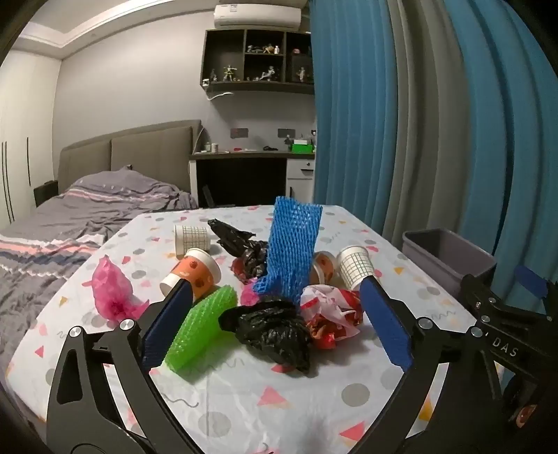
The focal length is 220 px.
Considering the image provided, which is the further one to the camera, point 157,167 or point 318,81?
point 157,167

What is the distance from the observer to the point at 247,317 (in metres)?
0.237

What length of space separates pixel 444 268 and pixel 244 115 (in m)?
1.998

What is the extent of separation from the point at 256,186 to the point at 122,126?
159.2 centimetres

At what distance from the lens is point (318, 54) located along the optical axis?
1.208m

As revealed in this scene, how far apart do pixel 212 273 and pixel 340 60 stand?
4.191 feet

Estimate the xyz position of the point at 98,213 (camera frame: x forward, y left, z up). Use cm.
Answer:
(102.6, 116.1, 6.6)

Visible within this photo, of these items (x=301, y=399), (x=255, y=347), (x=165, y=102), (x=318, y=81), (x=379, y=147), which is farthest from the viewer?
(x=165, y=102)

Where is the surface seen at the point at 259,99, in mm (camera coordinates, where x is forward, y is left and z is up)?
(1807, 164, 1188)

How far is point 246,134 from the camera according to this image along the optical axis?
192.3cm

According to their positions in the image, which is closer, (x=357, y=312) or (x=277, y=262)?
(x=357, y=312)

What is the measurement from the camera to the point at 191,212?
69.9 cm

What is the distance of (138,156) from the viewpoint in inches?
61.50

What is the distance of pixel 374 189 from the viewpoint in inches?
30.68

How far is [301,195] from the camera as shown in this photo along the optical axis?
63.22 inches

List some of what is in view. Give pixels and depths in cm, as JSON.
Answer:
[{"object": "trash", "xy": [272, 329], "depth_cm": 21.8}]

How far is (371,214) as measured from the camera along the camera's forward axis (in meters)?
0.810

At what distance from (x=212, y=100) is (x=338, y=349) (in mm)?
2126
